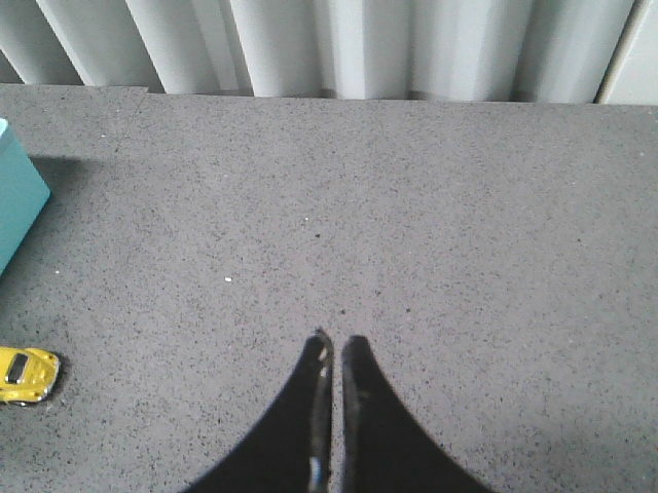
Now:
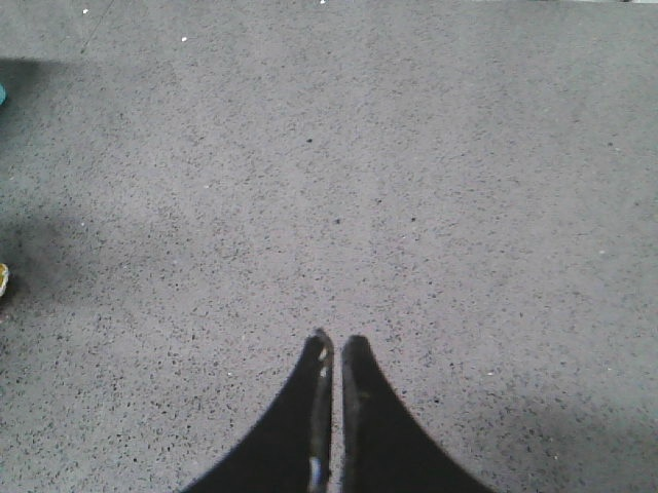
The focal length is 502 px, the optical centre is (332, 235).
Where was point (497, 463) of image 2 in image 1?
out of view
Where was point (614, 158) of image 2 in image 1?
[583, 255]
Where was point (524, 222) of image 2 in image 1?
[505, 314]
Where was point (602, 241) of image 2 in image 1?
[573, 333]
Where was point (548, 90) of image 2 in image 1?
[525, 190]
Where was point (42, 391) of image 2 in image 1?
[90, 473]
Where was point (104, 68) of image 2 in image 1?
[136, 166]
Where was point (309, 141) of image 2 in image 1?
[318, 236]
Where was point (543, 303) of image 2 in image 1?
[522, 391]
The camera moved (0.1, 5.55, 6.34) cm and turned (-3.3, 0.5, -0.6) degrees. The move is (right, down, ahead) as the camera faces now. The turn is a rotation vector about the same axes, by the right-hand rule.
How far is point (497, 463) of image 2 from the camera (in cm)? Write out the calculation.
In image 1: out of view, so can't triangulate
Depth by eye: about 29.9 cm
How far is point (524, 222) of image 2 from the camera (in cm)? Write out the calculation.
In image 1: (505, 314)
Lens distortion: small
With the camera's turn undone = (505, 314) rotated by (3.3, -0.5, 0.6) degrees = (498, 286)
Disparity in y = 286 - 222 = 64 px
Pixels from centre = 286 - 235 = 51 px
Depth = (focal length * move down - pixels from centre * move ahead) / disparity = (502 * 5.55 - 51 * 6.34) / 64 = (2786.1 - 323.34) / 64 = 2462.76 / 64 = 38.5 cm
